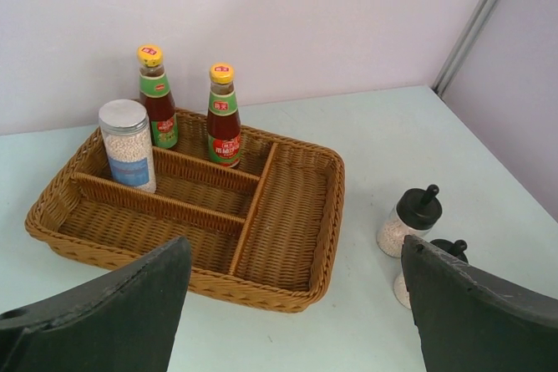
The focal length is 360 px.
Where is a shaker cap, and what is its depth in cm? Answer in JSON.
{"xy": [419, 211], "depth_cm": 51.7}
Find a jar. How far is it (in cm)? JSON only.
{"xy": [122, 113], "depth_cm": 45.7}
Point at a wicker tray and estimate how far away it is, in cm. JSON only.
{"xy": [255, 213], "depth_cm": 54.3}
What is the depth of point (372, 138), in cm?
77.1
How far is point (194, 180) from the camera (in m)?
0.593
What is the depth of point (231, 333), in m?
0.470
